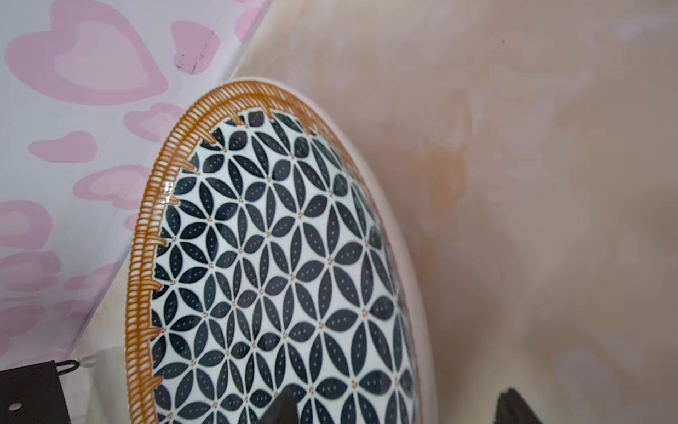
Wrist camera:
Between pixel (367, 295) and pixel (546, 370), what's closest to the camera? pixel (546, 370)
Calculate the distance from pixel (190, 185) to pixel (546, 370). (Unit: millimeters) 183
Need depth of pixel (137, 364) from the camera. (Unit: millimeters) 226
Report the depth value at pixel (190, 185). (Unit: millimeters) 208
